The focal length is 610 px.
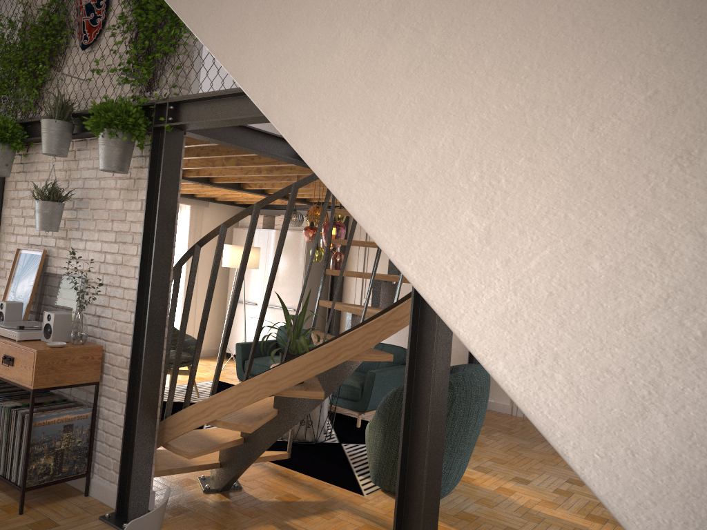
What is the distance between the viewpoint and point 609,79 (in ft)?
1.38

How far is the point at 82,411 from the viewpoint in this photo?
3877mm

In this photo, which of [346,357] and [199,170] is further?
[199,170]

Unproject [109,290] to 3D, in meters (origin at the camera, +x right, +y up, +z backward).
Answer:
(-1.60, -0.34, -4.01)

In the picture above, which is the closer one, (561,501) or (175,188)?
(175,188)

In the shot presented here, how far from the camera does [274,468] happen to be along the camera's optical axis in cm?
471

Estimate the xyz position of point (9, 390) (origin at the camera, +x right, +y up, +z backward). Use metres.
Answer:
(-2.34, -1.04, -4.17)

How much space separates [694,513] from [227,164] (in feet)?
17.3

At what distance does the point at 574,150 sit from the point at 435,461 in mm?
2288

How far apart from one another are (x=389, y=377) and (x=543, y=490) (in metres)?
1.89

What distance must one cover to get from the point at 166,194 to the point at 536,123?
3446 mm

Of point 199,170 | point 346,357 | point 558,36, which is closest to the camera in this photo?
point 558,36

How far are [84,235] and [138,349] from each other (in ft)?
3.43

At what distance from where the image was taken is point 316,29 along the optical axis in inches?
23.1

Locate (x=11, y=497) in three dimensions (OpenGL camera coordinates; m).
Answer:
(-2.13, -1.61, -3.81)

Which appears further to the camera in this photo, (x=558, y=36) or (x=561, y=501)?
(x=561, y=501)

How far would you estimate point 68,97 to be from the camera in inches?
175

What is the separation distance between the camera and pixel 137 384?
3695 mm

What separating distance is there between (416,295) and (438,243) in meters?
2.10

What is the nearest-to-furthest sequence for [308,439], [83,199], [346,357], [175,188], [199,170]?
1. [346,357]
2. [175,188]
3. [83,199]
4. [308,439]
5. [199,170]

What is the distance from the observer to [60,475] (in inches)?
149

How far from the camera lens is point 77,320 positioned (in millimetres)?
3902

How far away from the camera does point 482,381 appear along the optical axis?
14.1 feet
